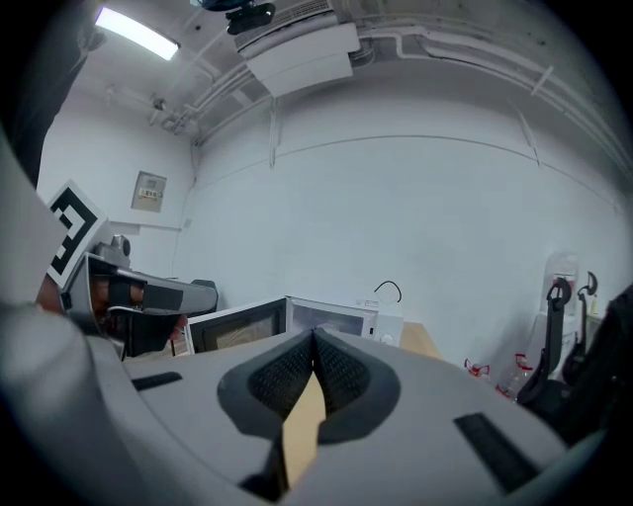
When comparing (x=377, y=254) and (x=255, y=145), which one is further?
(x=255, y=145)

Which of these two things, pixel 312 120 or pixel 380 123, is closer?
pixel 380 123

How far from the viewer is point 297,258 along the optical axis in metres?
1.14

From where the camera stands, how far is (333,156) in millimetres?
1050

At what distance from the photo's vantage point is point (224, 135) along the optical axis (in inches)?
64.73

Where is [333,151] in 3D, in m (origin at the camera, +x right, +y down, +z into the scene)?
(0.142, -0.809, 1.051)

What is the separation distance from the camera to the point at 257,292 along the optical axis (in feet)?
4.20

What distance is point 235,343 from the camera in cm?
35.4

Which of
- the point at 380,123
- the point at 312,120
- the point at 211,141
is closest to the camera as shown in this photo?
the point at 380,123

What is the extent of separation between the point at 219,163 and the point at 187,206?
2.792 ft

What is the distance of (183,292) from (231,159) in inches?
81.05

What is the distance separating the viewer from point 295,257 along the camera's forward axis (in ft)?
3.75

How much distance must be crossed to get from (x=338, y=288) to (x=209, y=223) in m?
1.70

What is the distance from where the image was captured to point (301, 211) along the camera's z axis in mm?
1134

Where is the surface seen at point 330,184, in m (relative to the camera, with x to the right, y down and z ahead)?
(0.111, -0.515, 1.054)

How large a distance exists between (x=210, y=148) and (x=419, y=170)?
9.065 feet

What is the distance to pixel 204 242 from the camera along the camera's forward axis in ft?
5.34

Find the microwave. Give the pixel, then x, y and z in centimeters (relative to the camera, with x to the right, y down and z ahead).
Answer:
(336, 318), at (7.4, 23.5, 50.7)
